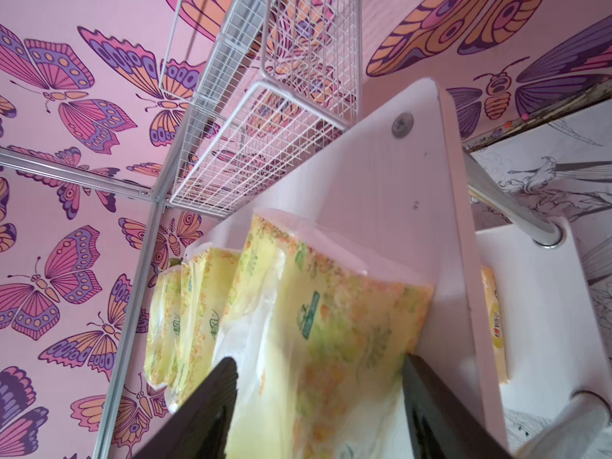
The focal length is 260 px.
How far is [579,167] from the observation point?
0.313 m

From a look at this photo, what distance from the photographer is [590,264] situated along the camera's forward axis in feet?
0.955

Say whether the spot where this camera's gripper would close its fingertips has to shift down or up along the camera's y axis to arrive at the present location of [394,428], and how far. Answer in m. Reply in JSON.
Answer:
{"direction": "down", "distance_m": 0.022}

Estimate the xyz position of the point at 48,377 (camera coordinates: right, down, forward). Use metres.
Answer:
(-0.604, 0.324, 0.645)

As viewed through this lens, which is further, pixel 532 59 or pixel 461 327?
pixel 532 59

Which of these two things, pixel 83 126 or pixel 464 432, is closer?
pixel 464 432

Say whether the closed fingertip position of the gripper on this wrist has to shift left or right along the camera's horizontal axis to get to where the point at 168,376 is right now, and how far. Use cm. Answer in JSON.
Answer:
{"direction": "left", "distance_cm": 16.1}

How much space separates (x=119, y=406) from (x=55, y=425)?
0.394 ft

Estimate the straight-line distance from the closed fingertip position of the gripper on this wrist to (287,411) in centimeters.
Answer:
1.7

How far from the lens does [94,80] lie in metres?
0.427

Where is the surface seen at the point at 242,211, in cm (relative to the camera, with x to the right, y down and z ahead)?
(-7.1, -1.9, 29.5)

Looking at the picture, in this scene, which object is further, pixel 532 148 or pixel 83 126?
pixel 83 126

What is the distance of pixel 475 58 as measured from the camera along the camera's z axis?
0.320m

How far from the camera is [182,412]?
2.81 inches

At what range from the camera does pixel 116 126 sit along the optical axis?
1.760ft

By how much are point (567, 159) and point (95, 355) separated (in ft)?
3.402

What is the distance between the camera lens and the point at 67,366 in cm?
66.5

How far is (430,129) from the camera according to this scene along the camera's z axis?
0.113m

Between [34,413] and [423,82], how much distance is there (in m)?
0.953

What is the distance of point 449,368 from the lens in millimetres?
89

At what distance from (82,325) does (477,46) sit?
38.47 inches

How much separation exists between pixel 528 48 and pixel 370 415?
1.383 ft

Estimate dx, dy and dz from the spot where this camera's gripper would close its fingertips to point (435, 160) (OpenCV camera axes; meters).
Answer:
(0.050, -0.077, 0.012)

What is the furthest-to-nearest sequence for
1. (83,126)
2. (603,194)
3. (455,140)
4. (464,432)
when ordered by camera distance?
(83,126)
(603,194)
(455,140)
(464,432)

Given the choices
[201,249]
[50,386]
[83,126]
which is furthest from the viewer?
[50,386]

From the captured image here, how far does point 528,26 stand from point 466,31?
2.57 inches

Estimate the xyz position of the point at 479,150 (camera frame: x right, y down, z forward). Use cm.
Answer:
(29.8, -12.6, 42.2)
